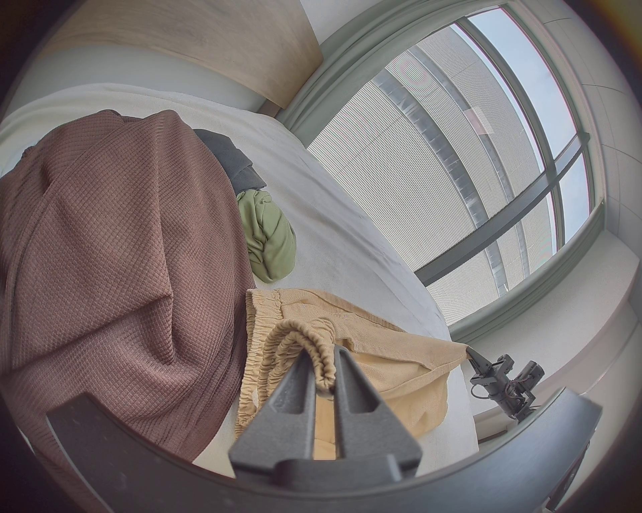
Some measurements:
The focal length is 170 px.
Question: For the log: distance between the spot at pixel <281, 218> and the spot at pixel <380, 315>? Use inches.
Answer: About 11.9 in apart.

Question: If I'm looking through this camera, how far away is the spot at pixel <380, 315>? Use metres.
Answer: Estimated at 0.372 m.

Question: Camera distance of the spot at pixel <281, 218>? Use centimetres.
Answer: Roughly 23.1 cm.

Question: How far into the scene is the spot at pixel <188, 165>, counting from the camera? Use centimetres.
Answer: It's about 12.1 cm away.

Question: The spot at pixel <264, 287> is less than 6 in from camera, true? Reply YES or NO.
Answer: NO

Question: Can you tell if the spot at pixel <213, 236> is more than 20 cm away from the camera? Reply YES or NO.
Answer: NO

